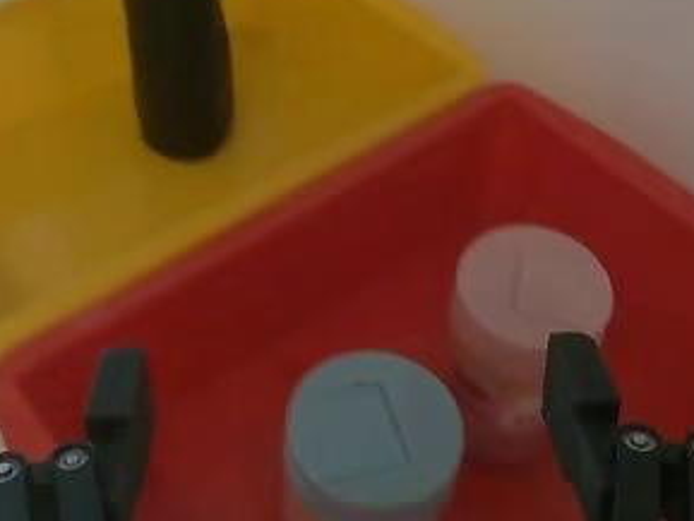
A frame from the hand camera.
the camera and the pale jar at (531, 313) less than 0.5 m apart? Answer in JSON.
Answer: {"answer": true}
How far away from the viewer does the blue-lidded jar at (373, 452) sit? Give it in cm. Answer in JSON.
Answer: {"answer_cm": 26.5}
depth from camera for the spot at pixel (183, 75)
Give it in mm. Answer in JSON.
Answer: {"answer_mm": 409}
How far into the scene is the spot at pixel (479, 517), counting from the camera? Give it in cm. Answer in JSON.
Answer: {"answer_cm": 34.4}
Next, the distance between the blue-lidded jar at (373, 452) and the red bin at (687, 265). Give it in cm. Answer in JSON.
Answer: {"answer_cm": 16.4}
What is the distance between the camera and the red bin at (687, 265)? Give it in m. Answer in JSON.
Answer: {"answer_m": 0.363}
